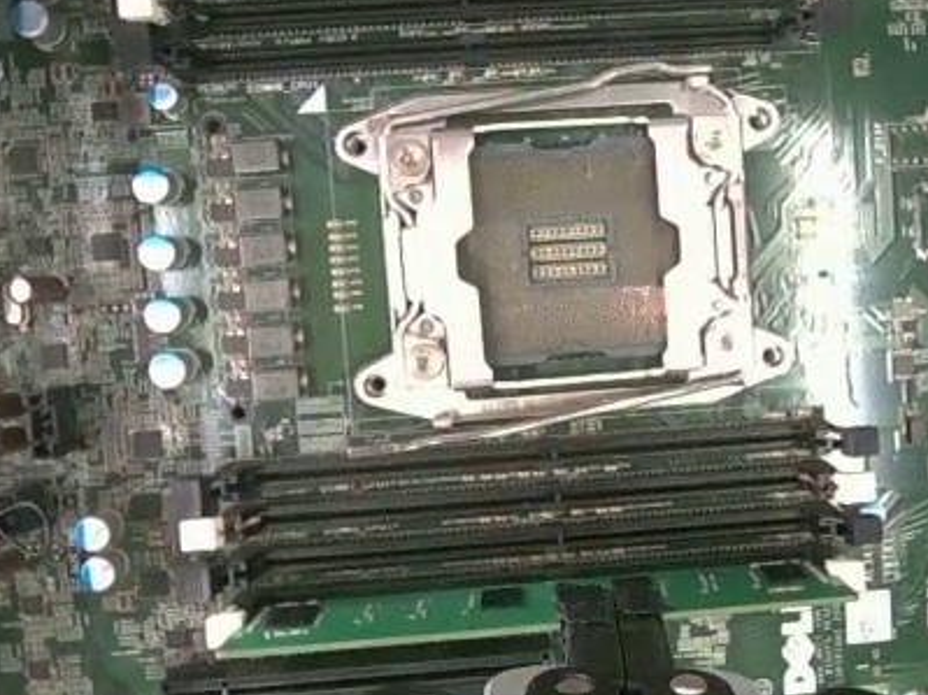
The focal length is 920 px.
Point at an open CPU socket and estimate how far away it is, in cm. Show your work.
Pixel: (570, 247)
Edges: (384, 257), (745, 229)
Apparent size = √((745 − 384)² + (257 − 229)²) = 362 px
Real size ≈ 8.5 cm
Distance = focal length × real size / apparent size = 920 × 8.5 / 362 = 21.6 cm
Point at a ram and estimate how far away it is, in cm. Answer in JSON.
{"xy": [464, 610], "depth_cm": 20.4}
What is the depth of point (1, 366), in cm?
21.3
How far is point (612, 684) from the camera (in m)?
0.108
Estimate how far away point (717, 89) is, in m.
0.214
